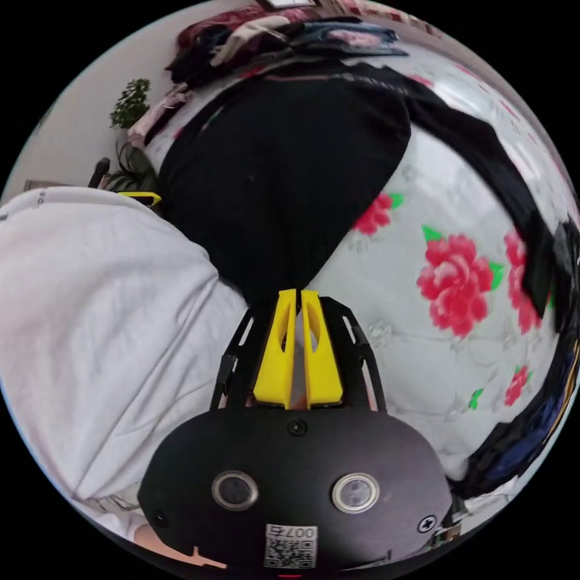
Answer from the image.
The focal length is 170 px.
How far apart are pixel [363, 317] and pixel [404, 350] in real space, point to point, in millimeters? I'd say 61 mm.
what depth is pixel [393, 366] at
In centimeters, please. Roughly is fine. Its depth is about 16 cm.
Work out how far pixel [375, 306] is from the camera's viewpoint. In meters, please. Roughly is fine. Approximately 0.17 m.
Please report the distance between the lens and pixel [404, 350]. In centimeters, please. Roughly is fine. About 15 cm.
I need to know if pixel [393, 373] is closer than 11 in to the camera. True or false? true
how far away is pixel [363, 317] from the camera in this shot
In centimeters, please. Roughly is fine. Somewhere near 17 cm.
